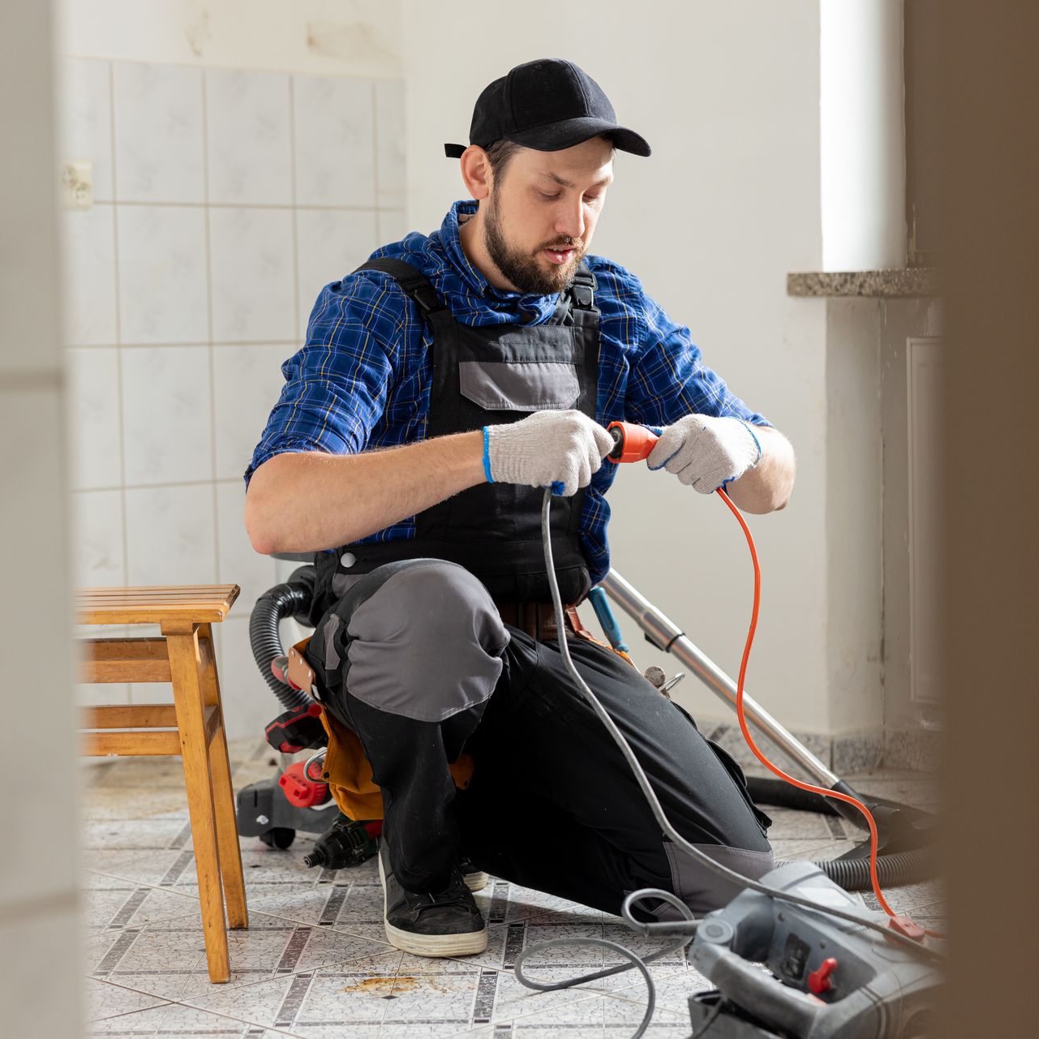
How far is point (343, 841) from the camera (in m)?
2.15
